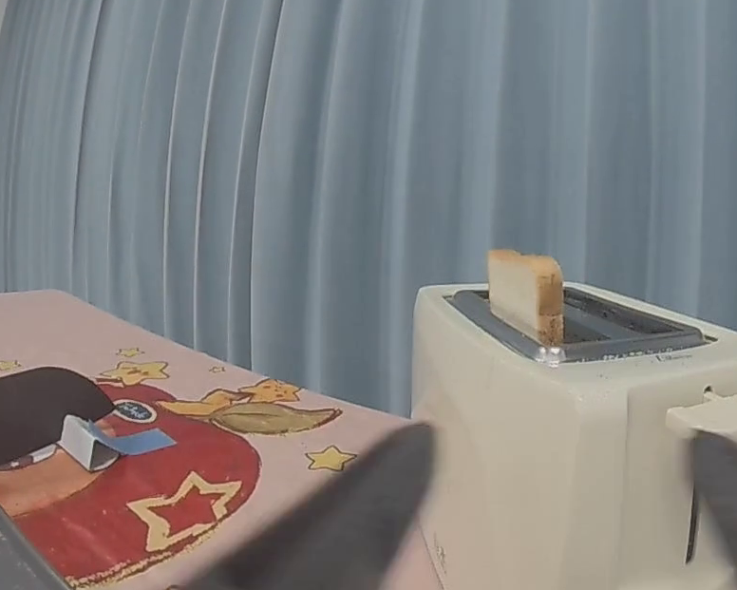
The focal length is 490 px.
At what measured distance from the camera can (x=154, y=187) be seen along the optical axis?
165.2cm

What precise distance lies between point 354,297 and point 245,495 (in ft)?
2.641

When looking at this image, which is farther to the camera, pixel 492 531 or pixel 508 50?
pixel 508 50

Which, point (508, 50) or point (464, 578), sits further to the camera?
point (508, 50)

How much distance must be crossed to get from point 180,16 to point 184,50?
187mm

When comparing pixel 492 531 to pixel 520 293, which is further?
pixel 520 293

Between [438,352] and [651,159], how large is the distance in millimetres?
696

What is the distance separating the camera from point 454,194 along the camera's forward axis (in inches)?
37.72

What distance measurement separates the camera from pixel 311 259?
1224mm

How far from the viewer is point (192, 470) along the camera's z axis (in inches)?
15.94

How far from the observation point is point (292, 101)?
3.870 feet

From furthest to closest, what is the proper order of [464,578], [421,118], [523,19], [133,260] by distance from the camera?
[133,260] → [421,118] → [523,19] → [464,578]

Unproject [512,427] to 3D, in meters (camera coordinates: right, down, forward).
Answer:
(0.047, 0.047, 0.170)

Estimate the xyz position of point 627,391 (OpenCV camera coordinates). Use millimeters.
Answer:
(77, 33, 141)

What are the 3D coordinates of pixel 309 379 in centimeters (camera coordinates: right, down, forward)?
(-14.8, 20.5, 128.3)

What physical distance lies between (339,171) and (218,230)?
17.75 inches

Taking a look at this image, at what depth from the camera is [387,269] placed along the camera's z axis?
1103mm

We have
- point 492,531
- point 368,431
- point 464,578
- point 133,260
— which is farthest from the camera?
point 133,260

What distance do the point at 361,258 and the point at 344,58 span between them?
0.454 meters

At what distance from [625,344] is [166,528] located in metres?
0.307

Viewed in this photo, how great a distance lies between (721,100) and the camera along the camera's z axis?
61.6 cm

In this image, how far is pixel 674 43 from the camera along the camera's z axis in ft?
2.157

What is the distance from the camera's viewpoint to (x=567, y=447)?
0.142m
